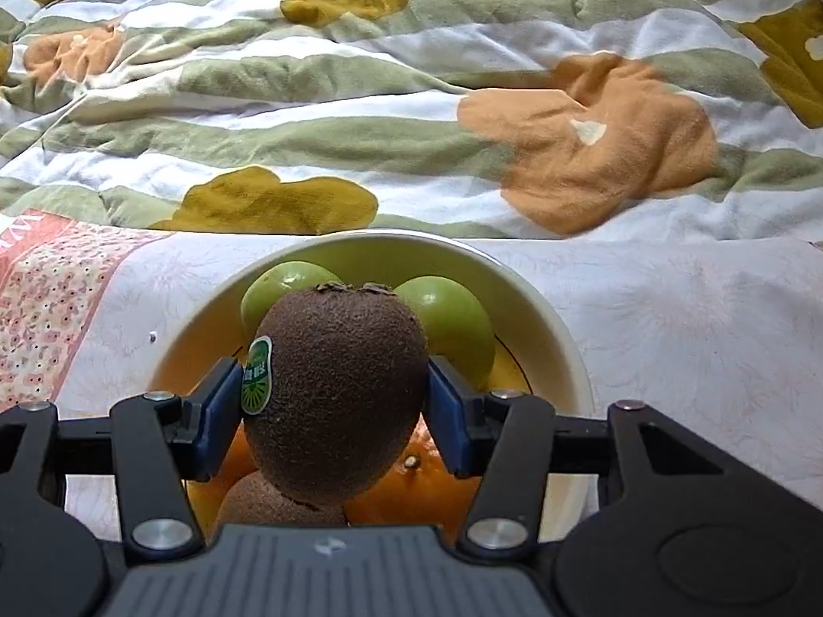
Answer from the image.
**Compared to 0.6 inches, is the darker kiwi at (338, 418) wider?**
Yes

